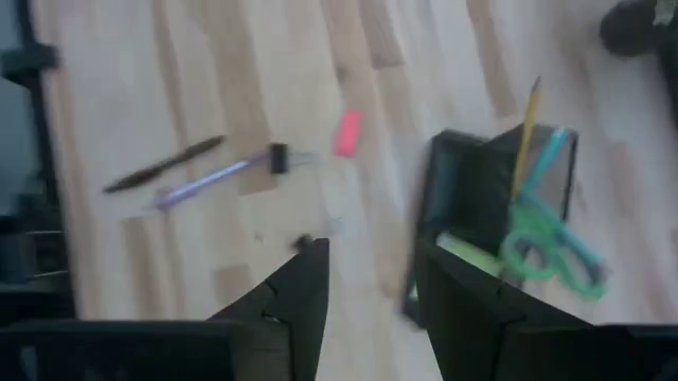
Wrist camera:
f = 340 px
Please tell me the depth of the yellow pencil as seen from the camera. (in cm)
31.3 cm.
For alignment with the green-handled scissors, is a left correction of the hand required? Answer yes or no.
No.
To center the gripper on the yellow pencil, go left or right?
Right.
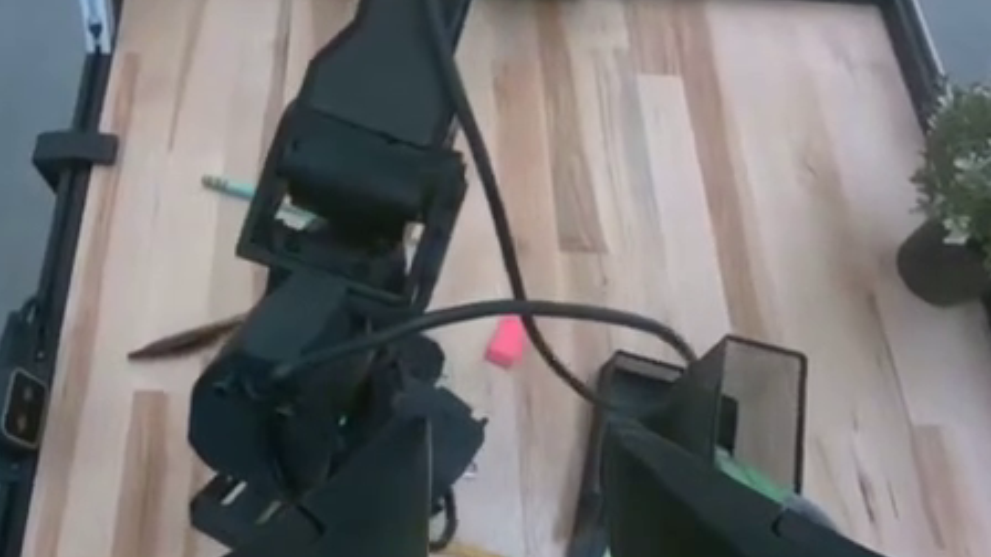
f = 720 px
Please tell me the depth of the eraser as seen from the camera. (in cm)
52.8 cm.
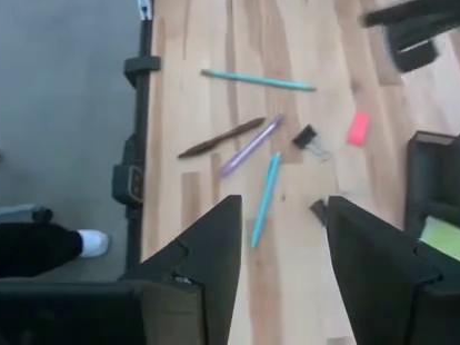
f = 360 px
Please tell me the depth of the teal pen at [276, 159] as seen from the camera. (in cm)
52.0 cm.
